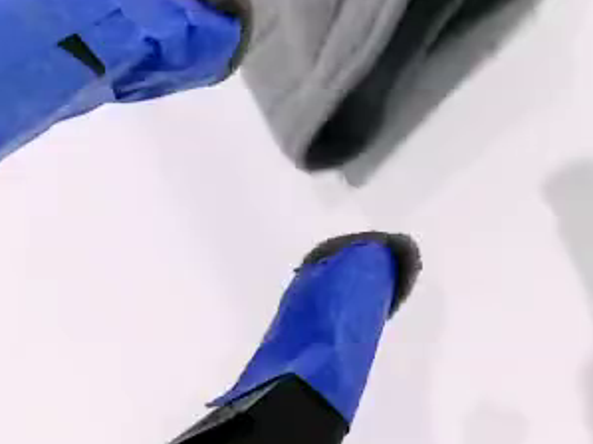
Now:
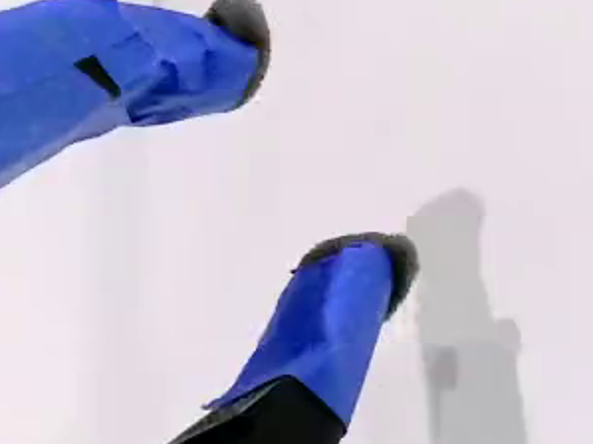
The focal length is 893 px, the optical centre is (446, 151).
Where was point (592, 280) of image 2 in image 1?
out of view
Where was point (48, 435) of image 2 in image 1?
[245, 350]
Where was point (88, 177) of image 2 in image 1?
[180, 137]
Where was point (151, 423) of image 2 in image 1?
hidden
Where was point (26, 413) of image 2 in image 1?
[210, 341]
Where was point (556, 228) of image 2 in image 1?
out of view
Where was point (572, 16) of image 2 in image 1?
out of view
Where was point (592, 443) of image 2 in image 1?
out of view
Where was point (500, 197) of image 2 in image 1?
out of view
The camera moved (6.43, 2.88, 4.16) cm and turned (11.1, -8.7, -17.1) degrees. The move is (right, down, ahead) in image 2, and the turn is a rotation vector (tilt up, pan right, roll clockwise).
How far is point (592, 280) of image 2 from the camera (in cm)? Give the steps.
Same point in image 1: out of view, so can't triangulate
Depth by eye ≈ 13.8 cm
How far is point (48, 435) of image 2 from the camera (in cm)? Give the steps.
Same point in image 1: (245, 350)
Lens distortion: small
With the camera's turn undone = (245, 350) rotated by (-11.1, 8.7, 17.1) degrees = (298, 480)
Disparity in x = 298 − 48 = 250 px
Pixels from centre = 298 − 446 = -148 px
Depth = (focal length × move right − pixels from centre × move ahead) / disparity = (893 × 6.43 − (-148) × 4.16) / 250 = (5741.99 − (-615.68)) / 250 = 6357.67 / 250 = 25.4 cm
